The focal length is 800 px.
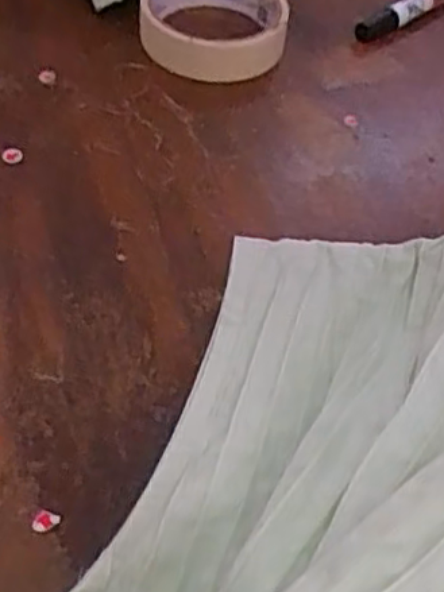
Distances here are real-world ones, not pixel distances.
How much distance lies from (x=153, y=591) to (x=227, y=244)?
0.581ft

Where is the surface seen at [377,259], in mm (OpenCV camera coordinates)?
(72, -17, 374)

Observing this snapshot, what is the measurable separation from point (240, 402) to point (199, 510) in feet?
0.170

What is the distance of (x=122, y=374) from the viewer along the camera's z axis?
34.3 cm

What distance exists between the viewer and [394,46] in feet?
1.700

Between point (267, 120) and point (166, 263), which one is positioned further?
point (267, 120)

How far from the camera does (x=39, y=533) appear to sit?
0.959ft

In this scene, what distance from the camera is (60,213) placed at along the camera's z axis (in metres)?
0.405

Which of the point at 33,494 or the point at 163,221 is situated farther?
the point at 163,221

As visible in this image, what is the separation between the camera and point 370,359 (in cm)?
33.5

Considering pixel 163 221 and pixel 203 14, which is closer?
pixel 163 221

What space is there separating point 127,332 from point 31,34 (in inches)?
9.27

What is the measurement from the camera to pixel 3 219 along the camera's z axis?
0.398m

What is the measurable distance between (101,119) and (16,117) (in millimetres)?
46

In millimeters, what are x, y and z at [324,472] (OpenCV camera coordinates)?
(36, 63, 280)

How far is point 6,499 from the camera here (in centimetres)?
30.0

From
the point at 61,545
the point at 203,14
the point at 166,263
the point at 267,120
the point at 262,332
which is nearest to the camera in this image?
the point at 61,545

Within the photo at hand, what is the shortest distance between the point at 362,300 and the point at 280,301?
0.037 metres

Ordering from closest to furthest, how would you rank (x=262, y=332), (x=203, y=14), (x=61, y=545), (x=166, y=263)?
(x=61, y=545) < (x=262, y=332) < (x=166, y=263) < (x=203, y=14)

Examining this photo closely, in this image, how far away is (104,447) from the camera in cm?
31.8

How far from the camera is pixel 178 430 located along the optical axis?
317mm

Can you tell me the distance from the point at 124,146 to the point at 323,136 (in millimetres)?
115

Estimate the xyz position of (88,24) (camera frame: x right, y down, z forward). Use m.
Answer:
(-0.083, -0.169, 0.511)
